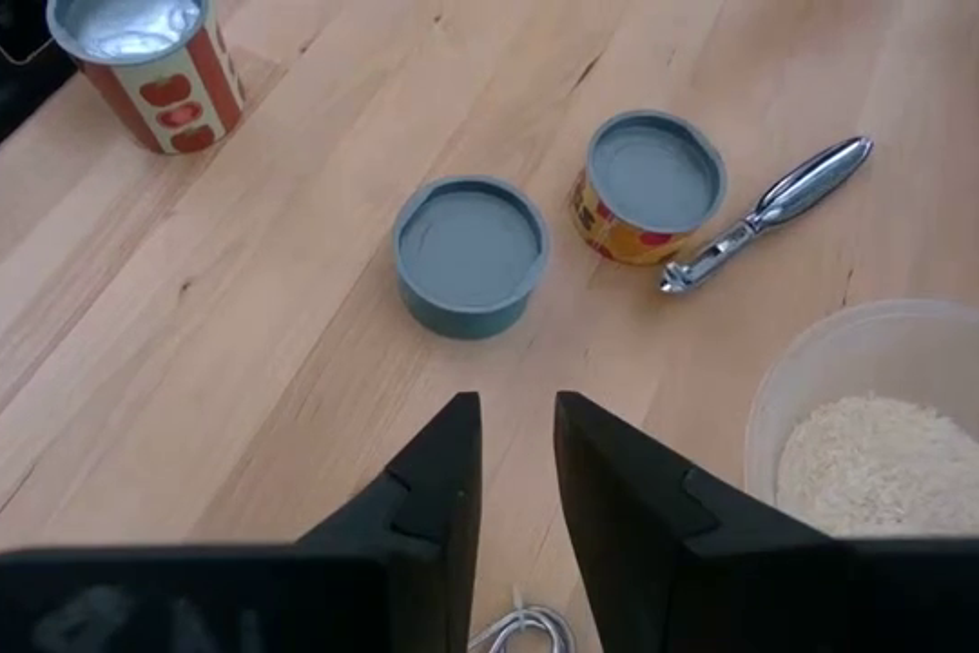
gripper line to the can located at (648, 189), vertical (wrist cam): 21 millimetres up
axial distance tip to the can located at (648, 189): 170 millimetres
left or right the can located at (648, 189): right
